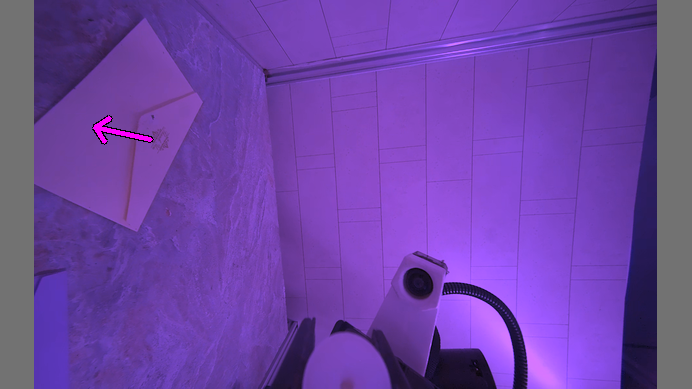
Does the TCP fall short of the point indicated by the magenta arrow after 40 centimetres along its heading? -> nope
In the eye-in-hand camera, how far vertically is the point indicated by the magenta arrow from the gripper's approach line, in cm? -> up by 5.7
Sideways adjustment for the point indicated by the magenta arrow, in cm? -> left by 23.8
